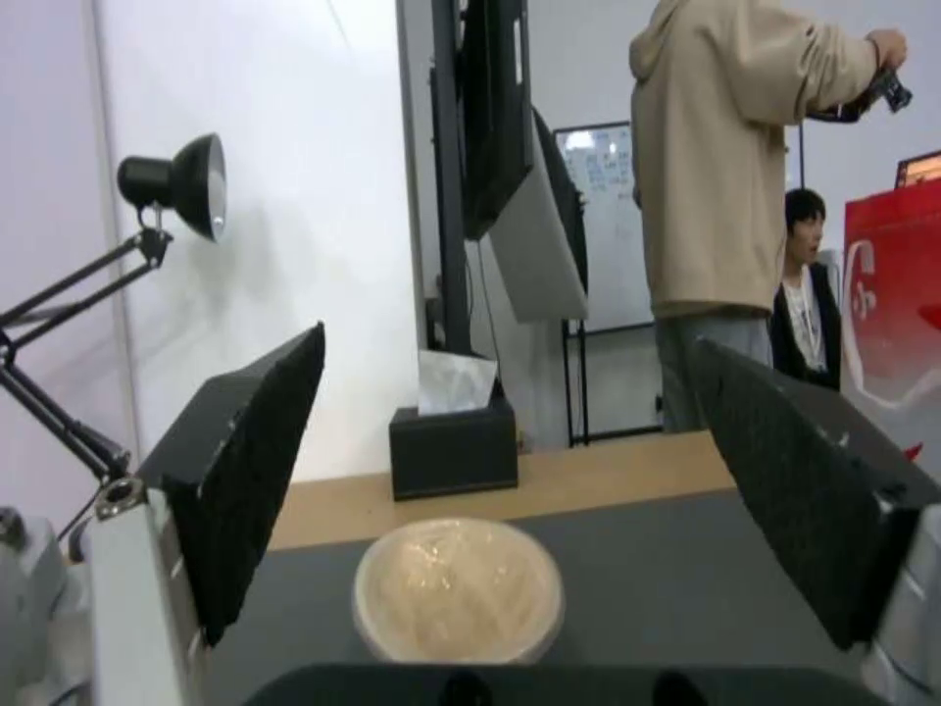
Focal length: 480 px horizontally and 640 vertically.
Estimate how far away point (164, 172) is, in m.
0.698
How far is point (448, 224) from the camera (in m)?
1.023
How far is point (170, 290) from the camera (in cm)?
87.4
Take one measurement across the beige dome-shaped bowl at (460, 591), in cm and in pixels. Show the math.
Physical size ~ 15.6 cm
Edges: (353, 591), (562, 591)
Size in pixels = 562 - 353 = 209 px
